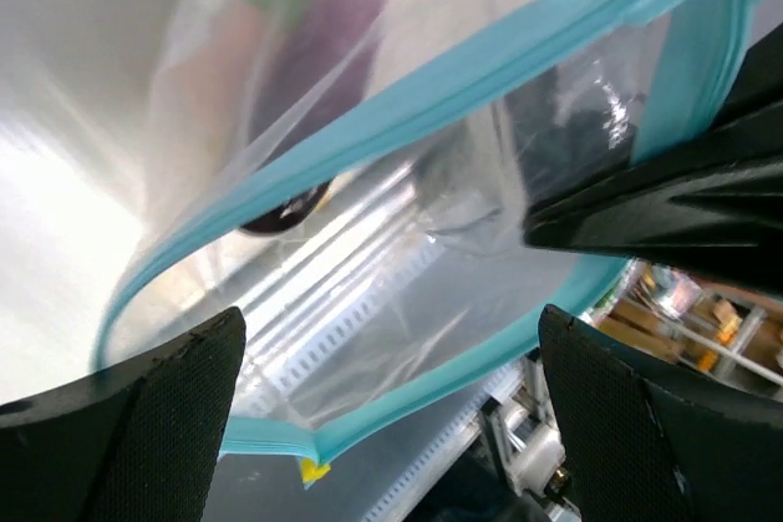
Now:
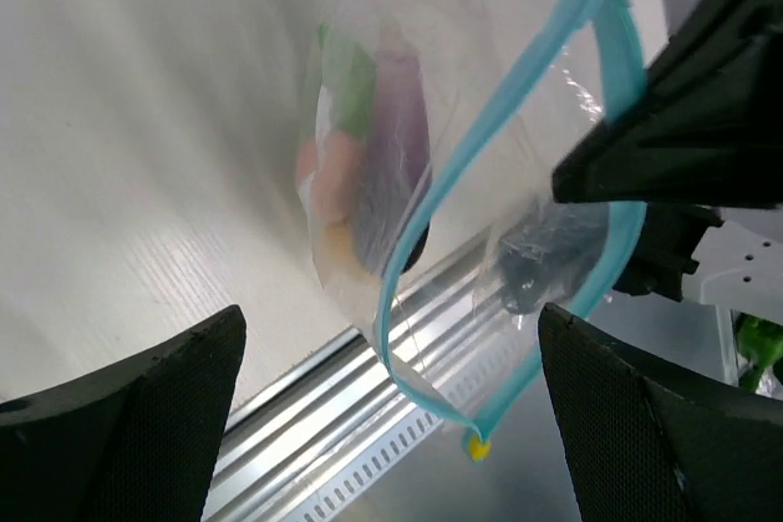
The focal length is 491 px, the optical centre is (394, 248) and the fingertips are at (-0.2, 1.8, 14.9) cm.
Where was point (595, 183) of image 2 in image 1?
[587, 234]
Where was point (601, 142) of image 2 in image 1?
[618, 189]
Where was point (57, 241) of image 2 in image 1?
out of view
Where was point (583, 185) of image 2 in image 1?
[570, 234]
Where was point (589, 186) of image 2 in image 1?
[578, 236]
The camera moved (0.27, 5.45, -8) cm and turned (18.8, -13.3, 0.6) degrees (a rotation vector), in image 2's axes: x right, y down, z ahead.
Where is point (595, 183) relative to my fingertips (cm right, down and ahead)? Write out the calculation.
In image 1: (587, 234)
Lens distortion: small
Corrected for the turn = (587, 234) rotated by (-18.8, 13.3, -0.6) degrees = (751, 407)
Shift in y = 407 - 183 = 224 px
Pixels from centre = 407 - 248 = 159 px
Depth = (focal length × move down - pixels from centre × move ahead) / shift = (491 × 5.45 - 159 × (-8)) / 224 = (2675.95 - (-1272)) / 224 = 3947.95 / 224 = 17.6 cm
Right of the camera = (x - centre x) × depth / focal length = (595 - 394) × 17.6 / 491 = 7.2 cm
Down from the camera = (y - centre y) × depth / focal length = (183 - 248) × 17.6 / 491 = -2.3 cm
Offset = (right, down, depth) - fingertips = (7.2, -2.3, 17.6) - (-0.2, 1.8, 14.9) = (7.4, -4.1, 2.7) cm
Between the fingers? no
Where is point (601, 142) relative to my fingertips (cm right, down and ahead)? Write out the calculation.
In image 1: (618, 189)
Lens distortion: small
Corrected for the turn = (618, 189) rotated by (-18.8, 13.3, -0.6) degrees = (781, 353)
Shift in y = 353 - 142 = 211 px
Pixels from centre = 353 - 248 = 105 px
Depth = (focal length × move down - pixels from centre × move ahead) / shift = (491 × 5.45 - 105 × (-8)) / 211 = (2675.95 - (-840)) / 211 = 3515.95 / 211 = 16.7 cm
Right of the camera = (x - centre x) × depth / focal length = (601 - 394) × 16.7 / 491 = 7.0 cm
Down from the camera = (y - centre y) × depth / focal length = (142 - 248) × 16.7 / 491 = -3.6 cm
Offset = (right, down, depth) - fingertips = (7.0, -3.6, 16.7) - (-0.2, 1.8, 14.9) = (7.2, -5.4, 1.8) cm
Between the fingers? no
